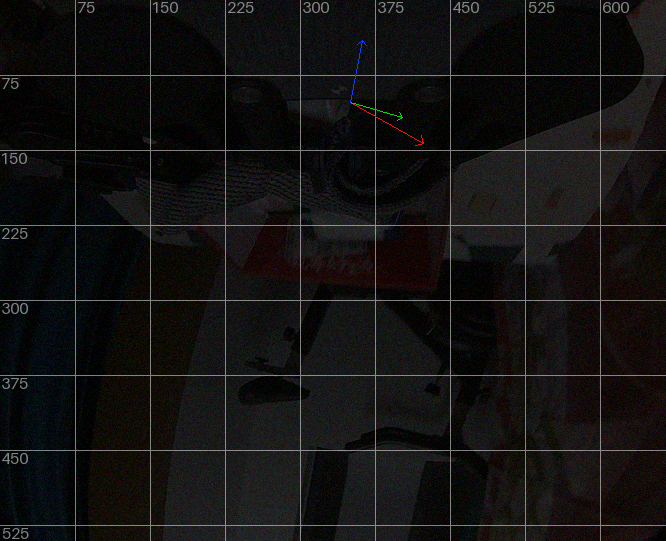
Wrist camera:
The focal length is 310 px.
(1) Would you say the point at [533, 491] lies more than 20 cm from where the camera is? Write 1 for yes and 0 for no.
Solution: 1
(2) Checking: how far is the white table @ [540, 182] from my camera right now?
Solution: 36.0 cm.
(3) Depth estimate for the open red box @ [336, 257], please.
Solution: 46.7 cm.
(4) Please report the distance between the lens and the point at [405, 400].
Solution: 114.6 cm.
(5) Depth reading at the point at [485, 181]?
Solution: 38.8 cm.
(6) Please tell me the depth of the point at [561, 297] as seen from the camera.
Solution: 48.0 cm.
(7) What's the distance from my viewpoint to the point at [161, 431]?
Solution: 64.9 cm.
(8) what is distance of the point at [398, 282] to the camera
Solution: 43.1 cm.
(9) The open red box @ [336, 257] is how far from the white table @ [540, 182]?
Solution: 32.2 cm.
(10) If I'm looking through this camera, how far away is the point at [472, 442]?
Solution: 98.4 cm.
